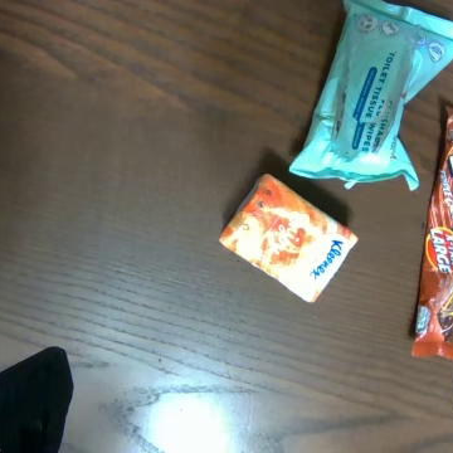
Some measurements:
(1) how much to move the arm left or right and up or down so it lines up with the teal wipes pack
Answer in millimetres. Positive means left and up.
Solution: -82, 64
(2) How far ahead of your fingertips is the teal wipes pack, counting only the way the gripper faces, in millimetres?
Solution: 195
